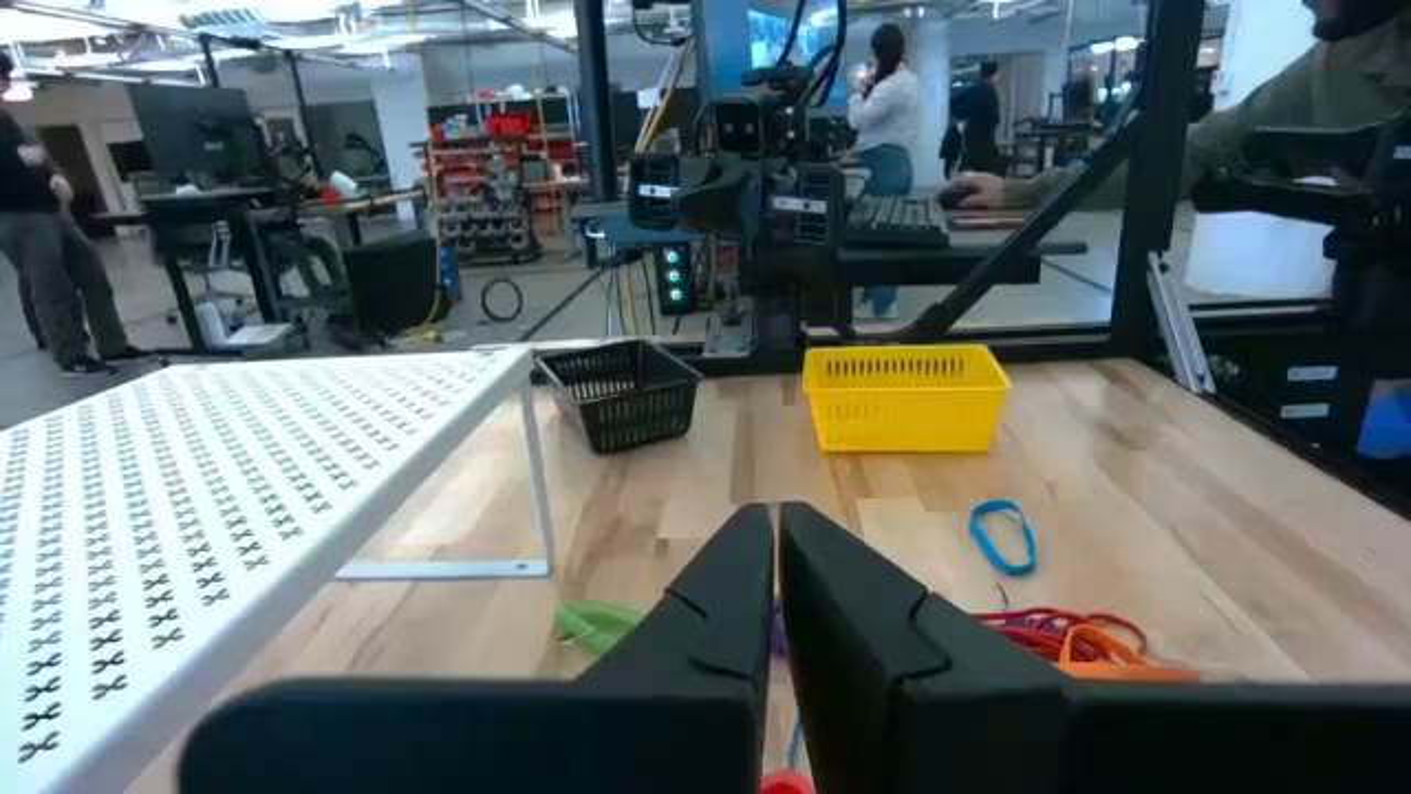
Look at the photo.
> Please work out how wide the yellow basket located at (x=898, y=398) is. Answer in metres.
0.142 metres
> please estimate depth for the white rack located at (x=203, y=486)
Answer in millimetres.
The white rack located at (x=203, y=486) sits about 253 millimetres away.
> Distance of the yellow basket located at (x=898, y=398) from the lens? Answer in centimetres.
Close to 53.5 centimetres.
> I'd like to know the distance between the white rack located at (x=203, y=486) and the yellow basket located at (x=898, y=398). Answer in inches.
I get 16.9 inches.
